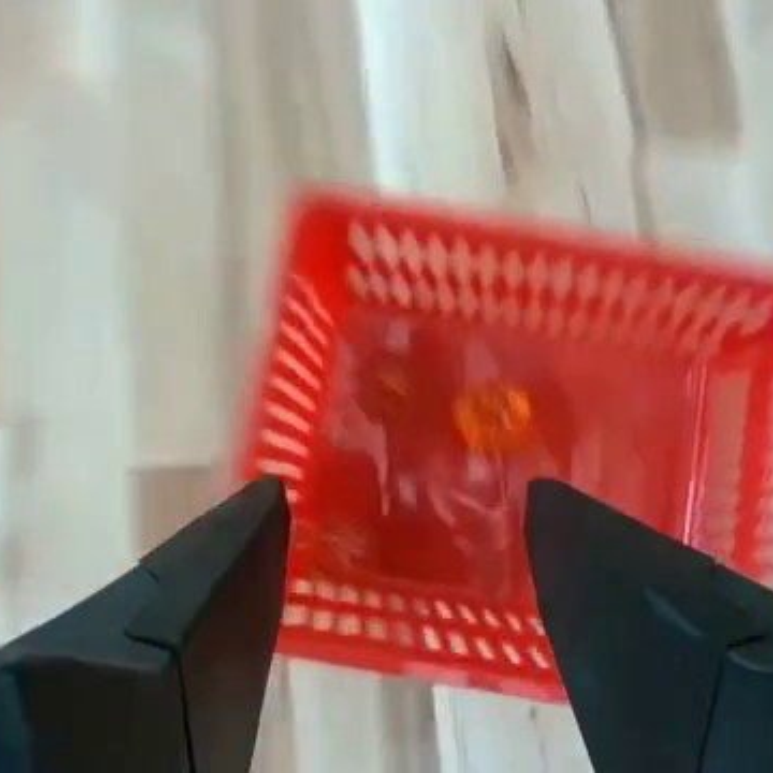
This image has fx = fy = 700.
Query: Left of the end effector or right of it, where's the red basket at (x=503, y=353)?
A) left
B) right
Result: B
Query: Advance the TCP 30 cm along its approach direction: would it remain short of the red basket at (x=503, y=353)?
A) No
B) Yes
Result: A
